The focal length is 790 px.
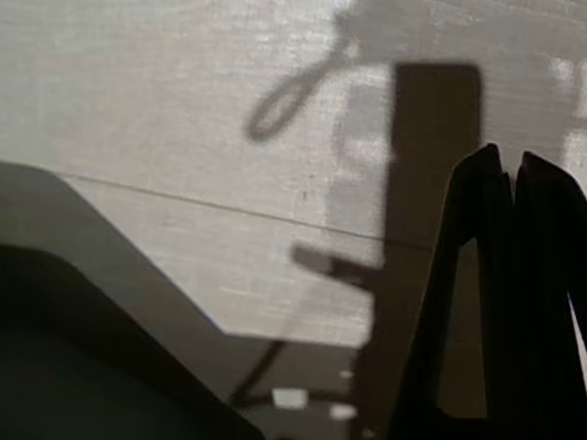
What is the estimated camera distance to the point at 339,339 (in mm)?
492

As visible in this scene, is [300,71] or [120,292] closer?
[300,71]

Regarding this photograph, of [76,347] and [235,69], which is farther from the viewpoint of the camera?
[76,347]

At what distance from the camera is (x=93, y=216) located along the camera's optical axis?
491mm

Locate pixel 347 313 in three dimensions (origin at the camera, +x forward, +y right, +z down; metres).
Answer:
(0.483, 0.034, 0.056)

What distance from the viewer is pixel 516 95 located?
0.410m

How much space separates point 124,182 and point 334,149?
124 millimetres

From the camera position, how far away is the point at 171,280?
49.9 centimetres

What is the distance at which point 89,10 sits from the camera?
0.442 m

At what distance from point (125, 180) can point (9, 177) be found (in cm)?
6.8

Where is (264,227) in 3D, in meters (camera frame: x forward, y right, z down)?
(0.472, -0.015, 0.004)

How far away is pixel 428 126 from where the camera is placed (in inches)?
16.85

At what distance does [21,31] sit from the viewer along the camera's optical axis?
455 mm

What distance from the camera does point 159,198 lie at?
47.8cm

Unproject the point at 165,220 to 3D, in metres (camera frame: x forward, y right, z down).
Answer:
(0.483, -0.072, 0.000)

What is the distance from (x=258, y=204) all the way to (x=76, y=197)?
4.19 inches

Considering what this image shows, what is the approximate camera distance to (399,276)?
46.8 cm

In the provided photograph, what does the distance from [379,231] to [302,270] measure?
0.053m

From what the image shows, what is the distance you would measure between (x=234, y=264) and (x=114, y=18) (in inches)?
5.99

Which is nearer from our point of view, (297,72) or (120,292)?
(297,72)

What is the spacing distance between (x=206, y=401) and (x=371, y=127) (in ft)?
0.707
